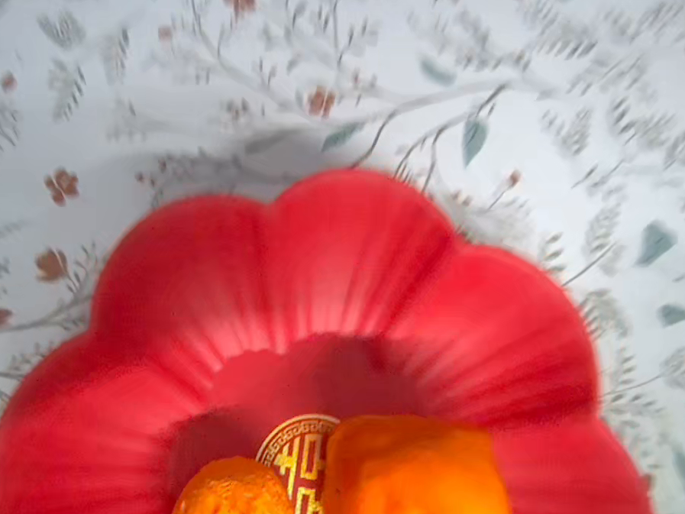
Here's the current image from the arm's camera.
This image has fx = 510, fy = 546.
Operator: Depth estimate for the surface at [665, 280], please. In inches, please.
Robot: 12.6 in
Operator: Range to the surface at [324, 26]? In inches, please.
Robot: 12.4 in
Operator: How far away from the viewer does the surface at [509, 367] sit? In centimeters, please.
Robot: 24.9 cm
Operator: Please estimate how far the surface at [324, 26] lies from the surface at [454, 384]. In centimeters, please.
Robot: 20.5 cm
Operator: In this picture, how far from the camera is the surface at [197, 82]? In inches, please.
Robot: 11.2 in
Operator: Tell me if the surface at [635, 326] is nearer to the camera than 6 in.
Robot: no
